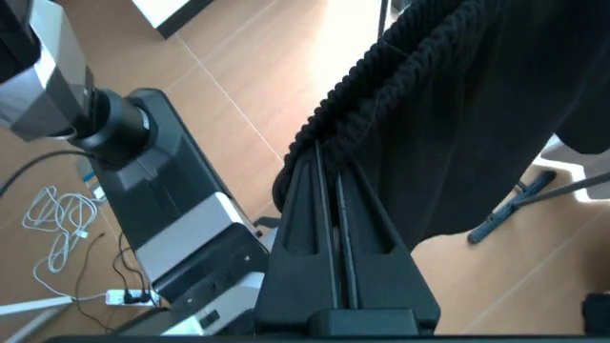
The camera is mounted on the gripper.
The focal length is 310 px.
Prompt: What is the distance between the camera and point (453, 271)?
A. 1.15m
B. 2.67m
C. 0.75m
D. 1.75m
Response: A. 1.15m

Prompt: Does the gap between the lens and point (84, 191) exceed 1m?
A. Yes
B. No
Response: A. Yes

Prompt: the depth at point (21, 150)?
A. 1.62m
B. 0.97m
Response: A. 1.62m

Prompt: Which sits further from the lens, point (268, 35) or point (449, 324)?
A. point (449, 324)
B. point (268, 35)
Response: B. point (268, 35)

